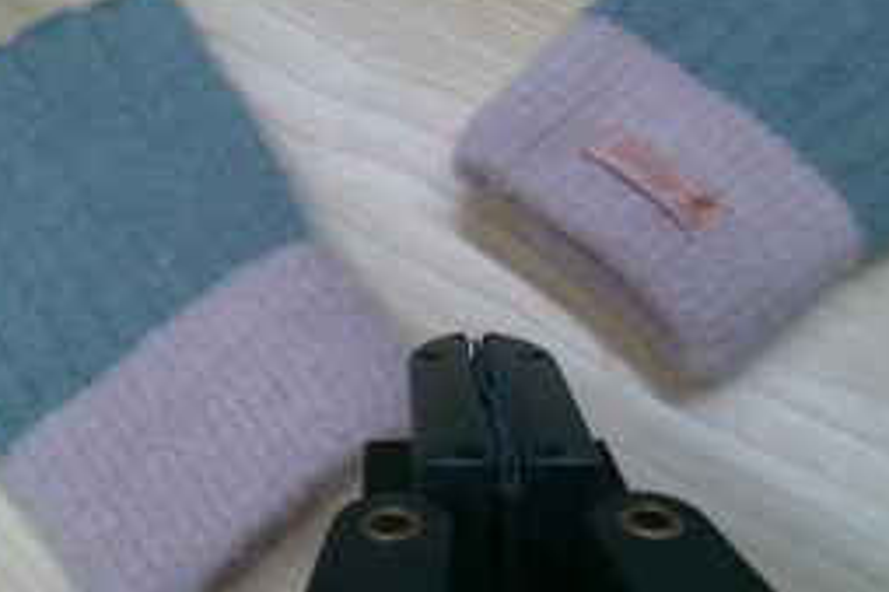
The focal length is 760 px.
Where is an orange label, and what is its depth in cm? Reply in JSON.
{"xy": [621, 152], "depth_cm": 16.9}
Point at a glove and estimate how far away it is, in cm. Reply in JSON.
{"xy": [141, 345], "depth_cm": 17.4}
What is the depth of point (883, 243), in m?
0.17
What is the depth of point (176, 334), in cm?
17.2
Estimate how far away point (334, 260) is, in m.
0.18
